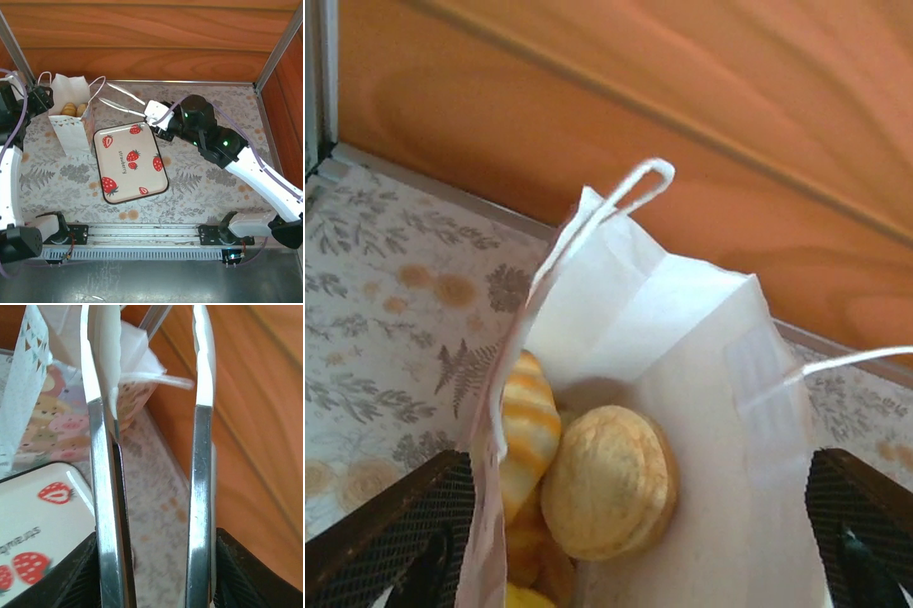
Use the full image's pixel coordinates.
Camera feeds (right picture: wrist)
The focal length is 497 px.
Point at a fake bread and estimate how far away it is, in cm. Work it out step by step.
Position in the image: (607, 483)
Opposite edges: (577, 560), (645, 417)
Size in the image = sqrt((645 - 577)^2 + (560 - 417)^2) = 158 px
Actual size: about 9.3 cm
Distance = focal length * actual size / size in the image = 497 * 9.3 / 158 = 29.3 cm
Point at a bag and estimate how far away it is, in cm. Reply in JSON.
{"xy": [651, 311], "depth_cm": 30.3}
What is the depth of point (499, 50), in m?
0.464
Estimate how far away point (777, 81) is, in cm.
46.5
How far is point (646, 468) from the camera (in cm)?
28.8
